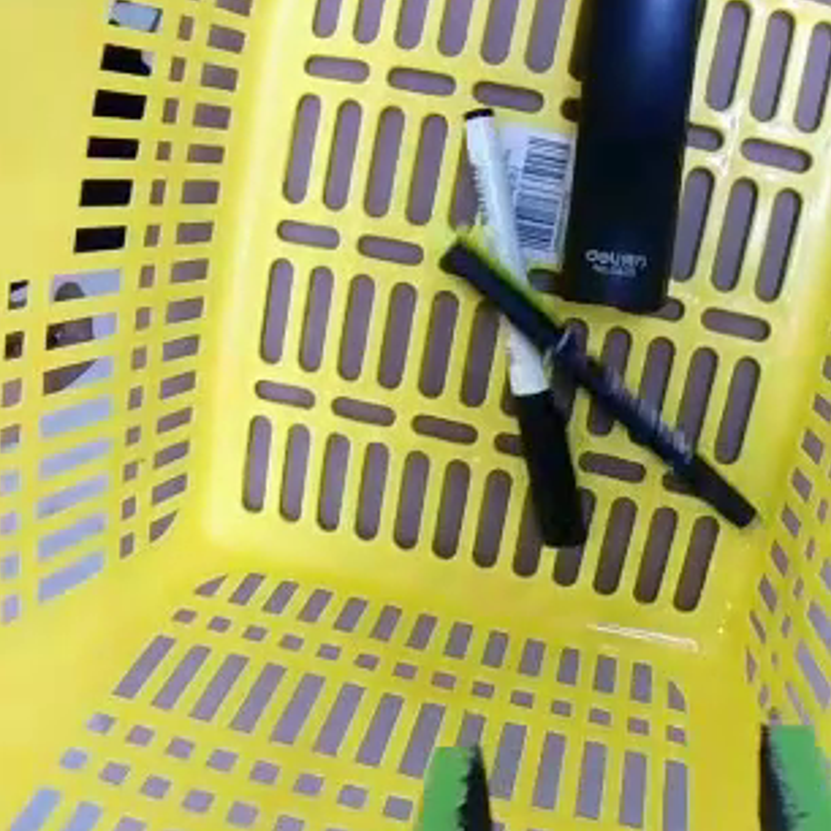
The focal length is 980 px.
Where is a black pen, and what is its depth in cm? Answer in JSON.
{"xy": [465, 262], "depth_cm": 28.6}
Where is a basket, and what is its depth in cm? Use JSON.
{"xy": [109, 471], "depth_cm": 26.6}
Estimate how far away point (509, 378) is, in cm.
30.6
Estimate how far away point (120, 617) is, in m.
0.28
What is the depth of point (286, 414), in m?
0.32
